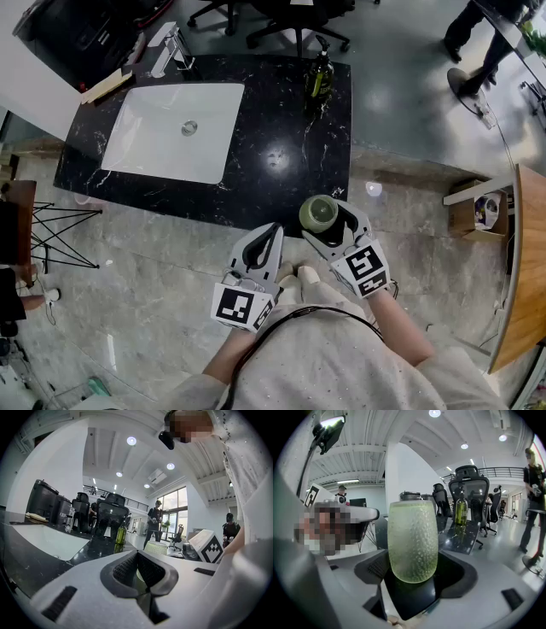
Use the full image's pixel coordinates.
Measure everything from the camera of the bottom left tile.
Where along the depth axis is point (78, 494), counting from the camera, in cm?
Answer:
90.6 cm
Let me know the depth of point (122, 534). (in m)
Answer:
0.416 m
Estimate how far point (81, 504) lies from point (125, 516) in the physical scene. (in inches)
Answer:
34.5 in
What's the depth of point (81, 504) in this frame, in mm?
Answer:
954 mm
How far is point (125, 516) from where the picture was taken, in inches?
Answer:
40.8 in
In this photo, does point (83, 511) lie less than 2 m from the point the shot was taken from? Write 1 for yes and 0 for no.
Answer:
1
